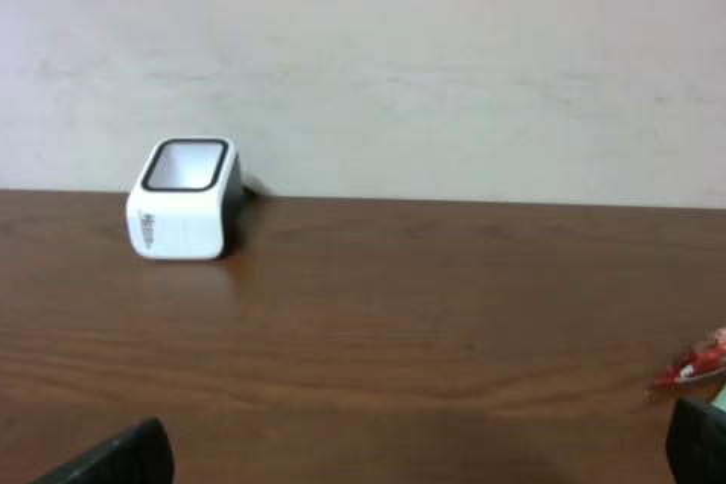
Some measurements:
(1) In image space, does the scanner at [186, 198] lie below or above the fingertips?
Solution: above
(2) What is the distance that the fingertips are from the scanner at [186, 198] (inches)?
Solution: approximately 17 inches
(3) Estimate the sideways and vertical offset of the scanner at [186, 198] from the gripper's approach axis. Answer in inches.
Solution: left 8 inches, then down 2 inches
